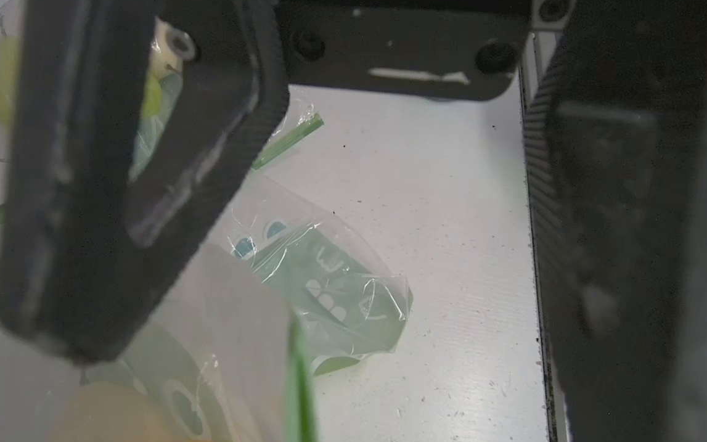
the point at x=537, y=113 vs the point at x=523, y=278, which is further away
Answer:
The point at x=523, y=278.
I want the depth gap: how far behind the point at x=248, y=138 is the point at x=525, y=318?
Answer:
Roughly 28.8 cm.
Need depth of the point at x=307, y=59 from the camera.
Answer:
Roughly 10.3 cm.
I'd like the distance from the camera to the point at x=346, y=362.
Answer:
Roughly 33.0 cm.
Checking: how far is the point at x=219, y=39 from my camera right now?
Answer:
Roughly 8.3 cm.
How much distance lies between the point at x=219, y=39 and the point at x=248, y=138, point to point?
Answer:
Roughly 1.9 cm.
